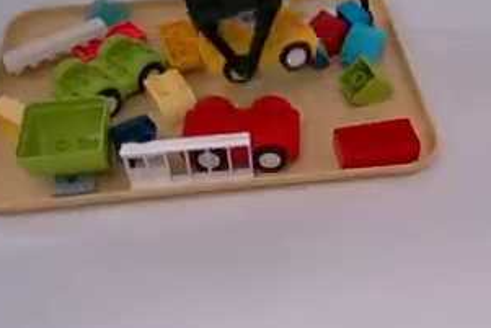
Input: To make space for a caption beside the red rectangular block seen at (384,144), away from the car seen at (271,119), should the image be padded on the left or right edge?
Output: right
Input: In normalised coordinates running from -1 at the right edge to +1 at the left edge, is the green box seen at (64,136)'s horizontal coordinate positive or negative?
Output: positive
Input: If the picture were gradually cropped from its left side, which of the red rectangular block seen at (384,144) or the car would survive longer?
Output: the red rectangular block
